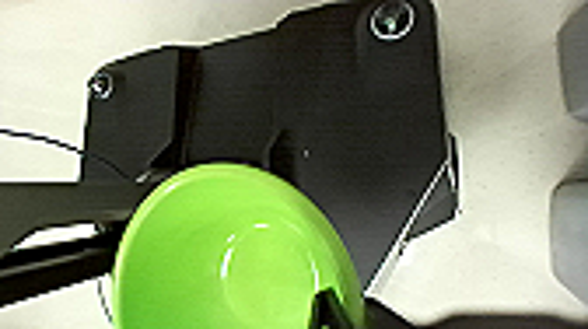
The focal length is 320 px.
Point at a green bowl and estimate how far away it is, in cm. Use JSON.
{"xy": [232, 250], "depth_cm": 17.5}
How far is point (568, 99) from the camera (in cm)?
56.6
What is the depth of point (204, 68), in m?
0.59
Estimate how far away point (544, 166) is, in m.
0.59
